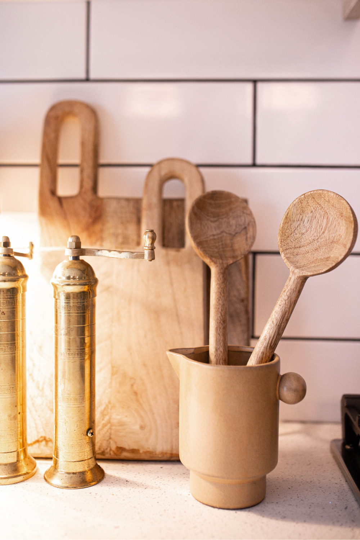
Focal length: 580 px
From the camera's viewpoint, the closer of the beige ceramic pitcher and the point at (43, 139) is the beige ceramic pitcher.
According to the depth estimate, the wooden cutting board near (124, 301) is 22.0 in from the camera.
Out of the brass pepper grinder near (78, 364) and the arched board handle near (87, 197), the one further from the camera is the arched board handle.
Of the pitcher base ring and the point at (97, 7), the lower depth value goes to the pitcher base ring.
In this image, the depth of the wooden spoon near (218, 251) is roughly 20.0 in.
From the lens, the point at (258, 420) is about 17.6 in away.
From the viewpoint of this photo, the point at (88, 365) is 19.2 in away.
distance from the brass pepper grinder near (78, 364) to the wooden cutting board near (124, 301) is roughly 3.8 in
